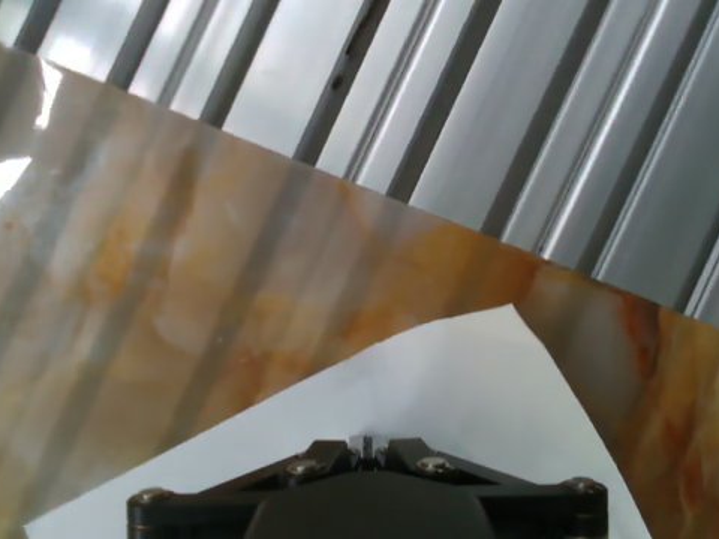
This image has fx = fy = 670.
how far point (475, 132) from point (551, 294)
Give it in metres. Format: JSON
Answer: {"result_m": 0.069}
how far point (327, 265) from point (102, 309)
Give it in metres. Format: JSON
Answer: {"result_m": 0.089}
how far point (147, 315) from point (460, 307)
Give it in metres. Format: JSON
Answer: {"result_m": 0.122}
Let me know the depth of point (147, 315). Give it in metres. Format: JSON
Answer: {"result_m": 0.267}
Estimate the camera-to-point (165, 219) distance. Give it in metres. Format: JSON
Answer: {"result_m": 0.265}
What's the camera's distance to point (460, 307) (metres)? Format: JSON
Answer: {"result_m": 0.261}
